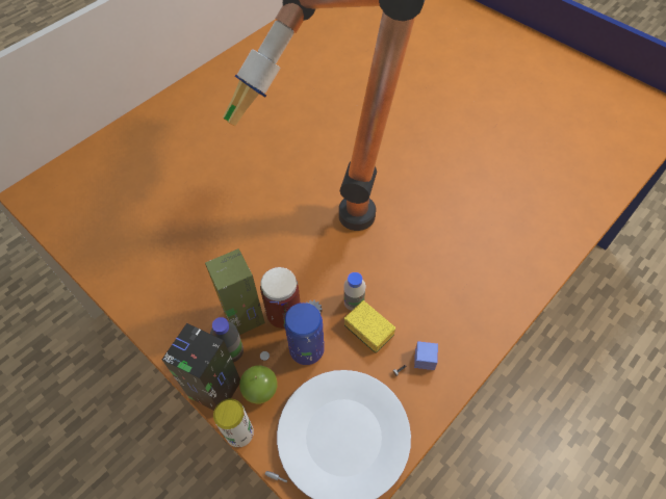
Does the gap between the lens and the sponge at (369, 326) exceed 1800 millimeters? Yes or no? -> no
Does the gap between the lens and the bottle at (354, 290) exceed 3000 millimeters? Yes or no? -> no
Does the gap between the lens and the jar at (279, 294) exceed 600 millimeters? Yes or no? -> yes
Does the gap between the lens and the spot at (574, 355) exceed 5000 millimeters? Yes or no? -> no
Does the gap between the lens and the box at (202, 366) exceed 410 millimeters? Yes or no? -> yes
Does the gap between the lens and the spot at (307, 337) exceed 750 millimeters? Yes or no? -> yes
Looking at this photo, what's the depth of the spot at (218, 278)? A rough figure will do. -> around 1020 millimeters
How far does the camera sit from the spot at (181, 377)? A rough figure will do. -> around 983 millimeters
